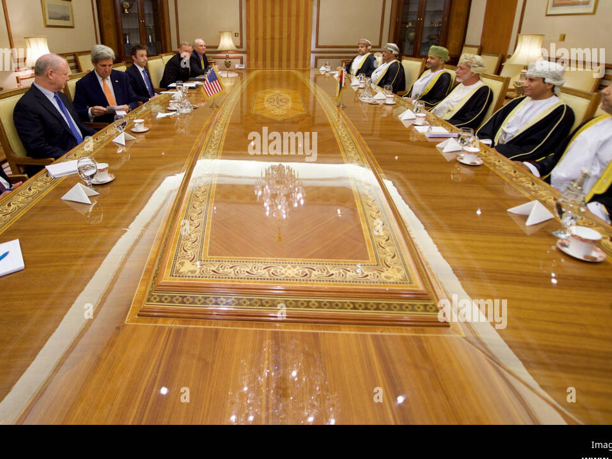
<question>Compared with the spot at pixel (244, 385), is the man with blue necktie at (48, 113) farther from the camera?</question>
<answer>yes</answer>
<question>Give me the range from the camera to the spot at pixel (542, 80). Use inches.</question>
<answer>The spot at pixel (542, 80) sits about 109.7 inches away.</answer>
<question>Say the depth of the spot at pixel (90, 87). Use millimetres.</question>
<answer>The spot at pixel (90, 87) sits about 3847 millimetres away.</answer>
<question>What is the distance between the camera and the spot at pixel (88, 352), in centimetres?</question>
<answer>Estimated at 117.7 centimetres.</answer>
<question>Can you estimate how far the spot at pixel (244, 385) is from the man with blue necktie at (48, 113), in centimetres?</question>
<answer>It's about 232.7 centimetres.</answer>
